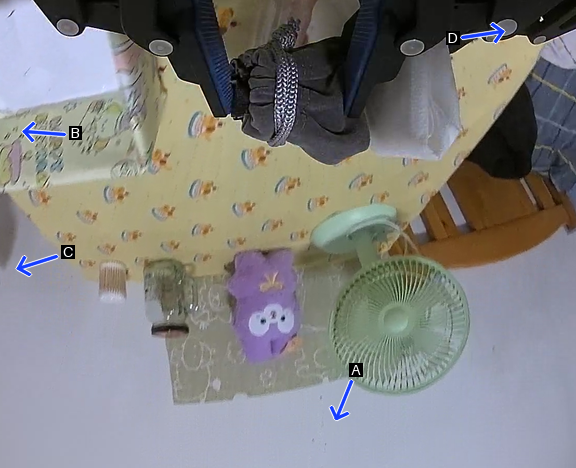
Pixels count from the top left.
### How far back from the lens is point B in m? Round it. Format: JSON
{"answer_m": 0.19}

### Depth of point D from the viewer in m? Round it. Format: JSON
{"answer_m": 0.06}

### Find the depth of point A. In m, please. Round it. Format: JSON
{"answer_m": 0.61}

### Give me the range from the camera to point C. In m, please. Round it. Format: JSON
{"answer_m": 0.61}

